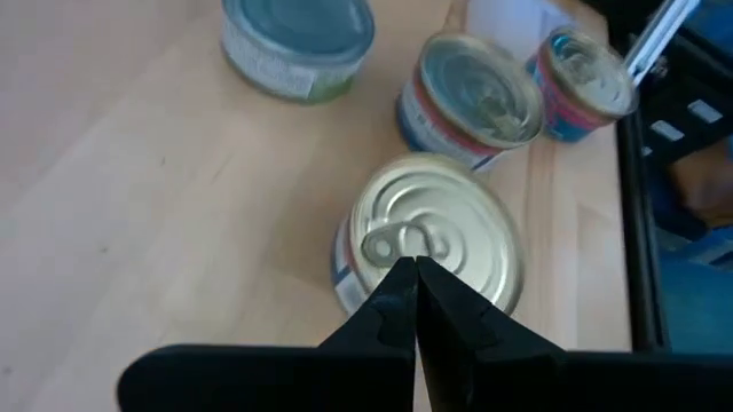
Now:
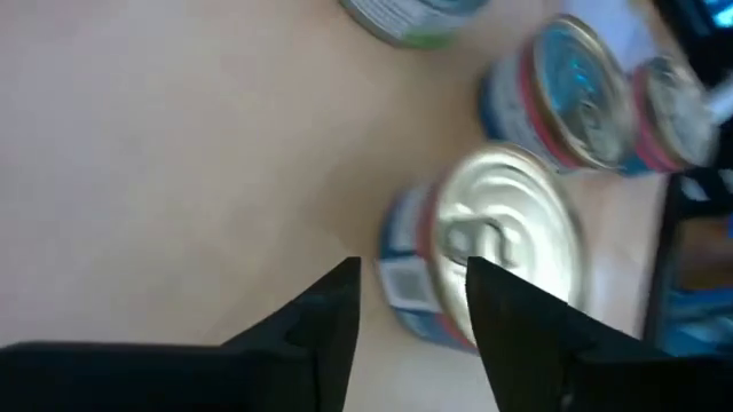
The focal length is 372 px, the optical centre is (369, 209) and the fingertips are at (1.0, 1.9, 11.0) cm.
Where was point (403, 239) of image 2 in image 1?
[342, 261]
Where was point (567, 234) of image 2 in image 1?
[492, 213]
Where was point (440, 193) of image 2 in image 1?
[356, 214]
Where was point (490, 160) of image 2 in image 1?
[397, 173]
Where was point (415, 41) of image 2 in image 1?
[322, 96]
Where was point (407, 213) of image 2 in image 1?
[340, 238]
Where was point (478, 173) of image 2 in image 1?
[387, 187]
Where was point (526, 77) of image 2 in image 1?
[421, 94]
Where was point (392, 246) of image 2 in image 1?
[339, 269]
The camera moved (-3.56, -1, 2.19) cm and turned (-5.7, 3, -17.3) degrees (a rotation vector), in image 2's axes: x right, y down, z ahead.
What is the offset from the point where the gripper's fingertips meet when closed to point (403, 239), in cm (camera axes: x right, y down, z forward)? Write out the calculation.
Match in image 1: (342, 261)
Lens distortion: small
Corrected for the turn = (342, 261) rotated by (5.7, -3, 17.3) degrees = (314, 211)
Disparity in x = 314 - 403 = -89 px
Pixels from centre = 314 - 369 = -55 px
Depth = (focal length × move right - pixels from centre × move ahead) / disparity = (372 × (-3.56) - (-55) × 2.19) / (-89) = (-1324.32 - (-120.45)) / (-89) = -1203.87 / (-89) = 13.5 cm
Right of the camera = (x - centre x) × depth / focal length = (403 - 369) × 13.5 / 372 = 1.2 cm
Down from the camera = (y - centre y) × depth / focal length = (239 - 209) × 13.5 / 372 = 1.1 cm
Offset = (right, down, depth) - fingertips = (1.2, 1.1, 13.5) - (1.0, 1.9, 11.0) = (0.2, -0.8, 2.5) cm
Between the fingers? no
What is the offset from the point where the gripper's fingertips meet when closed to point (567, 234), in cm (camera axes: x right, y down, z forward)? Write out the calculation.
Match in image 1: (492, 213)
Lens distortion: small
Corrected for the turn = (492, 213) rotated by (5.7, -3, 17.3) degrees = (470, 210)
Disparity in x = 470 - 567 = -97 px
Pixels from centre = 470 - 369 = 101 px
Depth = (focal length × move right - pixels from centre × move ahead) / disparity = (372 × (-3.56) - 101 × 2.19) / (-97) = (-1324.32 - 221.19) / (-97) = -1545.51 / (-97) = 15.9 cm
Right of the camera = (x - centre x) × depth / focal length = (567 - 369) × 15.9 / 372 = 8.5 cm
Down from the camera = (y - centre y) × depth / focal length = (234 - 209) × 15.9 / 372 = 1.1 cm
Offset = (right, down, depth) - fingertips = (8.5, 1.1, 15.9) - (1.0, 1.9, 11.0) = (7.5, -0.8, 4.9) cm
Between the fingers? no
